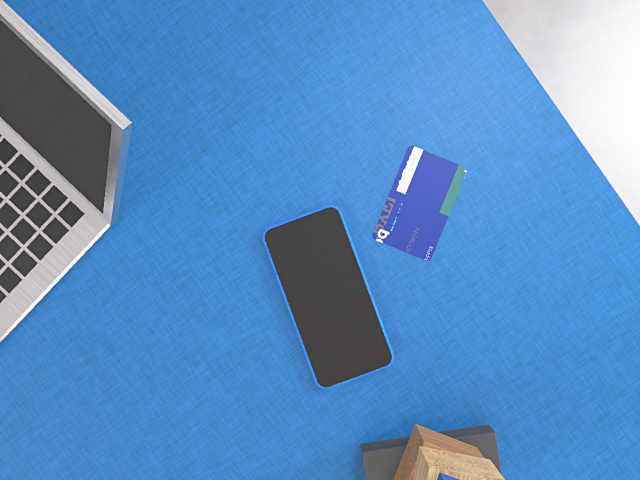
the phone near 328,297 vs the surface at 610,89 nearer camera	the phone near 328,297
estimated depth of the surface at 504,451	0.660 m
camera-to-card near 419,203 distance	0.657 m
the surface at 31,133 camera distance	0.610 m
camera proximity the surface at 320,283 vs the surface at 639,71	the surface at 320,283
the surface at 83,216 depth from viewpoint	0.646 m
